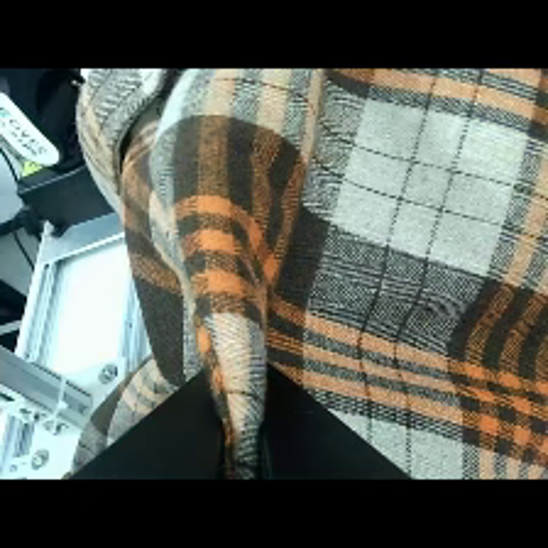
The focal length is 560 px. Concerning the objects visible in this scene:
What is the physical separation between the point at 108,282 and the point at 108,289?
0.01m

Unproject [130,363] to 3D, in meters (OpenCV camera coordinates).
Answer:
(-0.106, 0.058, 0.556)

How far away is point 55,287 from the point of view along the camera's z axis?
69.0cm

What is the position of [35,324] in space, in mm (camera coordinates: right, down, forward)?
(-233, 23, 645)

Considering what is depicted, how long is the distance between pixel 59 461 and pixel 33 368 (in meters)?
0.09

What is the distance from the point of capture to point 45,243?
2.420ft

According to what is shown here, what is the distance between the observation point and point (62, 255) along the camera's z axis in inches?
27.80

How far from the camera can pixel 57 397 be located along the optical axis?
499 mm

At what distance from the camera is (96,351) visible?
59.3 centimetres

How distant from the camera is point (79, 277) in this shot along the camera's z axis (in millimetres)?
679

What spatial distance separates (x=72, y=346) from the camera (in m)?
0.61

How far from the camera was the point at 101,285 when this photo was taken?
65.1 cm

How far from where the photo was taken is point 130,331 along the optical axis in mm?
582

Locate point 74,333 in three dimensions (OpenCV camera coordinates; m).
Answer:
(-0.182, 0.033, 0.626)
